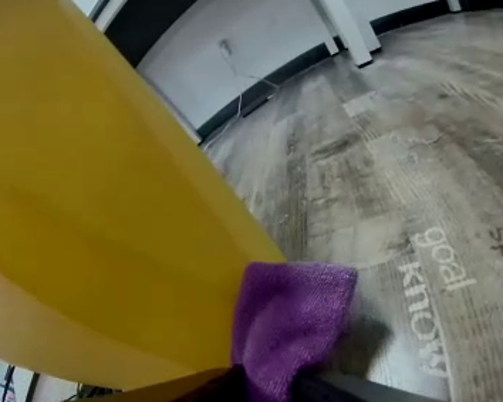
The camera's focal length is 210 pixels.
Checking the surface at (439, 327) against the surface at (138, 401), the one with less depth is the surface at (138, 401).
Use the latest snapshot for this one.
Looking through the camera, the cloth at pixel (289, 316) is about 0.09 m away.
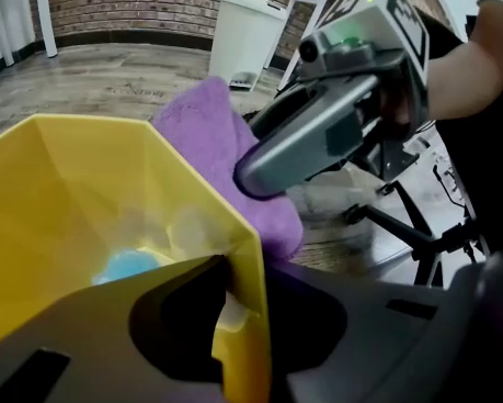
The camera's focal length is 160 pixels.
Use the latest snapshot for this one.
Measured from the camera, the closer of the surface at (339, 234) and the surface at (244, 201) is the surface at (244, 201).
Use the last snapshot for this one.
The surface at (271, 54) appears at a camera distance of 0.90 m.
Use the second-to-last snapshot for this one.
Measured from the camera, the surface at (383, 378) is 0.09 m away.
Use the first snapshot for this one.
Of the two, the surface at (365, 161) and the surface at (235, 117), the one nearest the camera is the surface at (365, 161).
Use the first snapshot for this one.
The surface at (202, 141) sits 1.67 m from the camera.
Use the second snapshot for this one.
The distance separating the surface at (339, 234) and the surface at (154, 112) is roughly 0.72 m.
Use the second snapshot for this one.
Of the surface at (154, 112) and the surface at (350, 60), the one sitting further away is the surface at (154, 112).
